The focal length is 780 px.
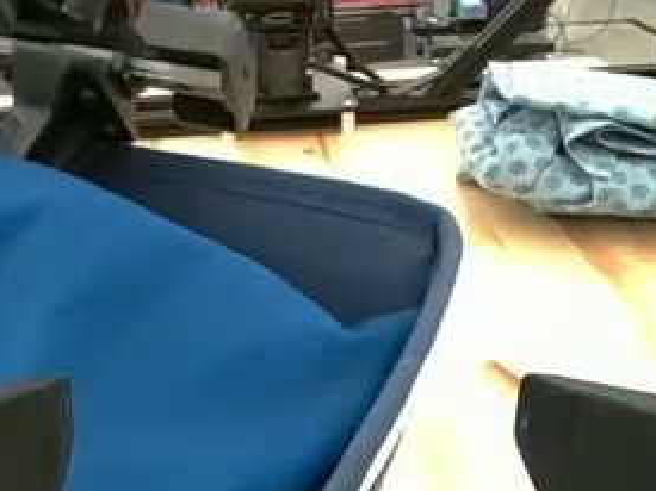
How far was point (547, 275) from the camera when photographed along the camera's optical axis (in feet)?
1.526

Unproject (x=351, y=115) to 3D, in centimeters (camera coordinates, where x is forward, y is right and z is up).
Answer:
(69.7, 1.8, 11.4)

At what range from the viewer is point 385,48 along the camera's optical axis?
144.08 inches

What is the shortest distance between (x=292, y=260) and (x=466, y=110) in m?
0.331

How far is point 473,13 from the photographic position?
12.205ft

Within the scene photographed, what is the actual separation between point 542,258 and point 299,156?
0.233 meters

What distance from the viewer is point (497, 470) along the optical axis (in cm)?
31.7

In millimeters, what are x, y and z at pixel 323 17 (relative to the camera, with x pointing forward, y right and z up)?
(689, -7, 198)

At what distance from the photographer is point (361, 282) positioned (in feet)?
0.846

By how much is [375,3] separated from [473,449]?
3561mm

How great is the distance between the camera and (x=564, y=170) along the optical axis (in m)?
0.501

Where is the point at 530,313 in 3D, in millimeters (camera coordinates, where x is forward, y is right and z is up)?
(428, 106, -37)

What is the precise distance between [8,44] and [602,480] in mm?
251

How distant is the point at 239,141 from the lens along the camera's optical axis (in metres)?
0.678

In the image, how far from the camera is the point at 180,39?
0.851ft

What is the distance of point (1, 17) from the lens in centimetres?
26.4

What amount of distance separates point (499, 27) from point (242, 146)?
0.816 ft

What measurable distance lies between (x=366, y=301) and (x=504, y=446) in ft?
0.371
